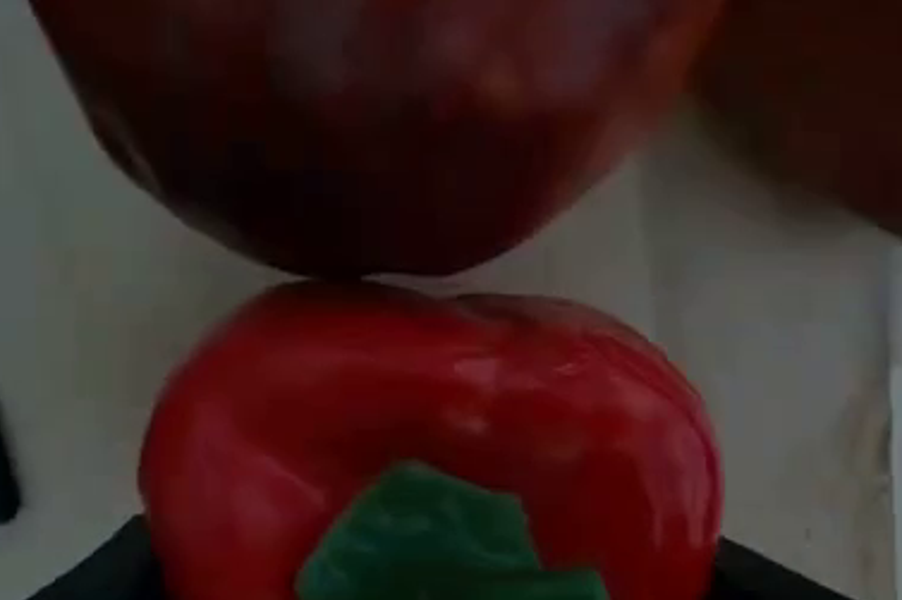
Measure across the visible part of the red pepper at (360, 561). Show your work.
Physical size ≈ 5.8 cm
Opposite edges: (163, 561), (709, 561)
Apparent size = 709 - 163 = 546 px
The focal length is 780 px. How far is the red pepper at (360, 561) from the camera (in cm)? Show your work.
Distance from the camera = focal length × physical size / apparent size = 780 × 5.8 / 546 = 8.3 cm
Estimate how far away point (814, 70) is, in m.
0.113
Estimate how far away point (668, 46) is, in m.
0.080
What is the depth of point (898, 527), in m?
0.158
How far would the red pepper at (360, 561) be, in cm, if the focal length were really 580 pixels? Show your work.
Distance from the camera = focal length × physical size / apparent size = 580 × 5.8 / 546 = 6.2 cm
